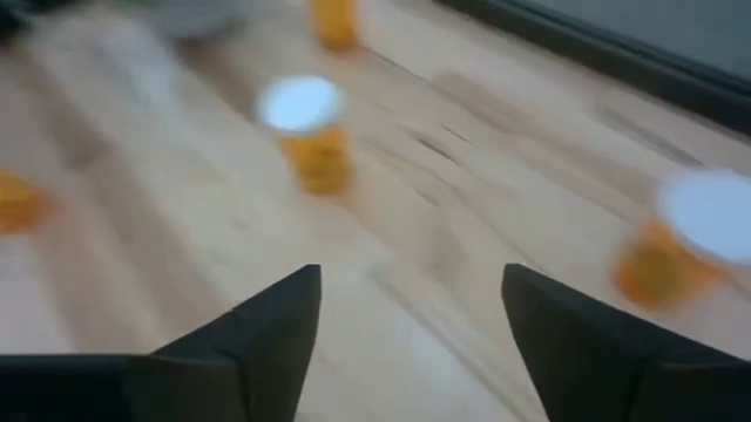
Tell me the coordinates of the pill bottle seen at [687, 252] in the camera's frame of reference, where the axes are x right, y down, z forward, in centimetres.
(12.9, 1.6, 15.7)

